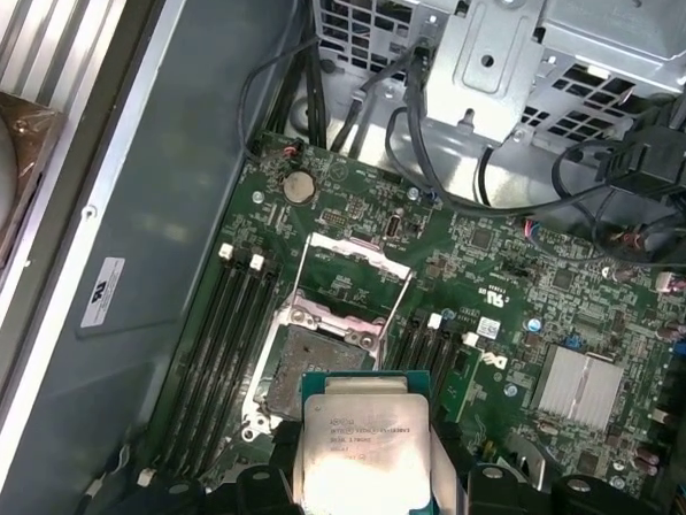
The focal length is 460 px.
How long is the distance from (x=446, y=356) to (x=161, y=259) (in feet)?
0.583

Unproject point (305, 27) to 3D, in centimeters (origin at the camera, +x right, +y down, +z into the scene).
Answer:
(-2.5, -15.2, 30.1)

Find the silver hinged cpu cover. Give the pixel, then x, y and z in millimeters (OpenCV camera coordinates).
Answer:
[343, 324], at (0, 42, 286)

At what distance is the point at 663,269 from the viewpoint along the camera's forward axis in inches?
11.55

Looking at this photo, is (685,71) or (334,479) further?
(685,71)

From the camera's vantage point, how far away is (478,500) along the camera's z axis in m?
0.097

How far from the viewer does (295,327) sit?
0.289 metres

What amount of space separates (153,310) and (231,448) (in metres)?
0.108

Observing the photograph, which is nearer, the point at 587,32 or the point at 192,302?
the point at 587,32

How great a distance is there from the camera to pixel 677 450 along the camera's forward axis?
271mm

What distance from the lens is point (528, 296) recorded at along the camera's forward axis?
0.293 m

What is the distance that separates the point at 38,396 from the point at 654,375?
33.3cm

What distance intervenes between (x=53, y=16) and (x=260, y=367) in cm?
30.0

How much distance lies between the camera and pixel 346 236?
0.297 m

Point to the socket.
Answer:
(305,367)

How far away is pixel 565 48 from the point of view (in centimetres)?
22.2

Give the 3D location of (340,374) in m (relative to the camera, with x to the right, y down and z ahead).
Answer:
(-0.001, 0.042, 0.166)

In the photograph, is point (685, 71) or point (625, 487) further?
point (625, 487)

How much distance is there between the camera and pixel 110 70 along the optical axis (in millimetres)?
150
